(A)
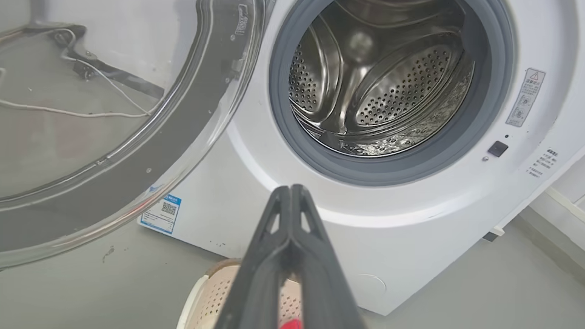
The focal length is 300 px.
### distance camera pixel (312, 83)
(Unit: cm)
82 cm

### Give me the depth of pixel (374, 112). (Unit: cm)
84 cm

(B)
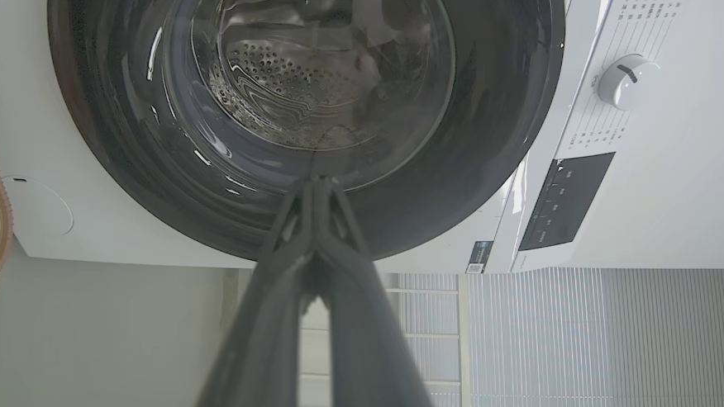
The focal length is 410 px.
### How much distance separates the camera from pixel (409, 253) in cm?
59 cm

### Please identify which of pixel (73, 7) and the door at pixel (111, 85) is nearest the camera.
pixel (73, 7)

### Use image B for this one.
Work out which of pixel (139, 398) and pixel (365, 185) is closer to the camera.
pixel (365, 185)

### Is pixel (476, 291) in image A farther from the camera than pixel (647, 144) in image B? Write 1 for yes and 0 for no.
1

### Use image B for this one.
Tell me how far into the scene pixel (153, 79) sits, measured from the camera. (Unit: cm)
41 cm

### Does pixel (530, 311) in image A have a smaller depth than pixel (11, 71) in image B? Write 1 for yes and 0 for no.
0

